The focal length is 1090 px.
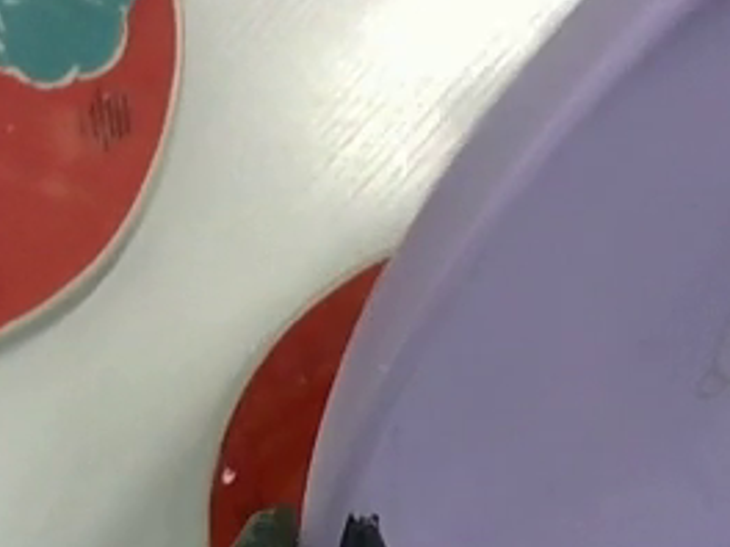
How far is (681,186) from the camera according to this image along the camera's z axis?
0.139 metres

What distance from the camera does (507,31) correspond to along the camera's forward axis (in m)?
0.398

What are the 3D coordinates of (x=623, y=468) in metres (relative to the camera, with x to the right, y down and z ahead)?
(0.042, 0.032, 0.173)

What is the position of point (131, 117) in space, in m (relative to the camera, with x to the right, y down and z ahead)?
(-0.078, -0.051, 0.370)

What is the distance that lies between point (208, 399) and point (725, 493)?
9.34 inches

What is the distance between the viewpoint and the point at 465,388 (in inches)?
5.74

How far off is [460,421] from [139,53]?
25.5cm

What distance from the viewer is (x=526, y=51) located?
39.9 cm

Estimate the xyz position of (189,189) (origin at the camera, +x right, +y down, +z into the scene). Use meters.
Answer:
(-0.062, -0.029, 0.391)

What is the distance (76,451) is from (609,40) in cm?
31.6

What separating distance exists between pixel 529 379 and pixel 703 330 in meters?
0.029

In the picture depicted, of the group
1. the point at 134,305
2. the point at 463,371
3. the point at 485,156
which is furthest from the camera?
the point at 134,305

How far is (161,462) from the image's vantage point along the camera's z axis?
0.391 meters

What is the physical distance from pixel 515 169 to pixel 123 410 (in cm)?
29.6

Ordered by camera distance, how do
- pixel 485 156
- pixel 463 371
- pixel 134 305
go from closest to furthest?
pixel 485 156, pixel 463 371, pixel 134 305

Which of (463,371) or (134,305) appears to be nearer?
(463,371)

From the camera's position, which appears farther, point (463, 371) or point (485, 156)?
point (463, 371)

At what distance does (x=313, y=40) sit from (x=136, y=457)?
162mm

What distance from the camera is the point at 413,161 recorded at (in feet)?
1.300

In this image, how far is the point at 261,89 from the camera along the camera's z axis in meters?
0.392

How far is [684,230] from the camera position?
0.144 m

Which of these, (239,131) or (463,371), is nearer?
(463,371)

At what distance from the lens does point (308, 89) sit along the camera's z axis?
0.393 meters
